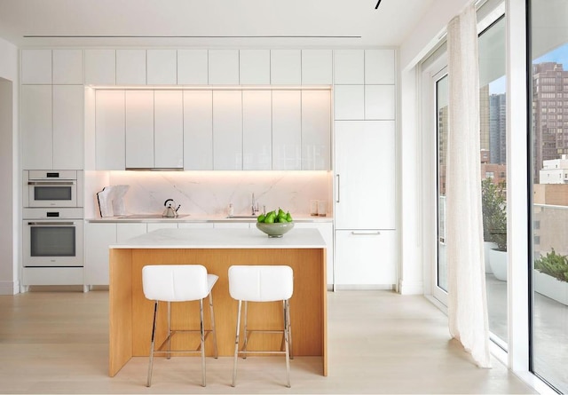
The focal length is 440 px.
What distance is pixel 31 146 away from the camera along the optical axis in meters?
5.32

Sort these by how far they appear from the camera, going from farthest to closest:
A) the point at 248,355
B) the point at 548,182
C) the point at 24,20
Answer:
the point at 24,20
the point at 248,355
the point at 548,182

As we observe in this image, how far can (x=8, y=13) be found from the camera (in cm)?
437

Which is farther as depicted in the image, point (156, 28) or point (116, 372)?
point (156, 28)

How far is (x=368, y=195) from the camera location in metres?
5.41

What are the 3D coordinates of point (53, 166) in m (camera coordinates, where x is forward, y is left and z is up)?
(5.34, 2.81, 0.38)

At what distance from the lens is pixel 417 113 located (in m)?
5.26

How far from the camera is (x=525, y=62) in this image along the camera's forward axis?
2.91 meters

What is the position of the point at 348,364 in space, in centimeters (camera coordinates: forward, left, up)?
(317, -47, -121)

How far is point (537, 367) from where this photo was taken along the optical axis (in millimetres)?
2895

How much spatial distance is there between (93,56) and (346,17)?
310 centimetres

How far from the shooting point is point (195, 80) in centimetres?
537

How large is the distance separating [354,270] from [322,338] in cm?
211

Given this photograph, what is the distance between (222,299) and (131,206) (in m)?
3.10

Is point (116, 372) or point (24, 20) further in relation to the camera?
point (24, 20)

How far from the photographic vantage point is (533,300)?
114 inches

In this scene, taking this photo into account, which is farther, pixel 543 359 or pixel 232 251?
pixel 232 251

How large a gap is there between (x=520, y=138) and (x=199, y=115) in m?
3.87

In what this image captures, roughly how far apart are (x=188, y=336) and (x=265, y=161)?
274cm

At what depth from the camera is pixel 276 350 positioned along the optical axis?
11.1 feet

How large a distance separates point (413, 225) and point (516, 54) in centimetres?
270

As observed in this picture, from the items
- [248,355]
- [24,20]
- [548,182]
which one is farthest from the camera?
[24,20]

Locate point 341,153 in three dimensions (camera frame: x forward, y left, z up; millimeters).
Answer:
(5414, -708, 549)
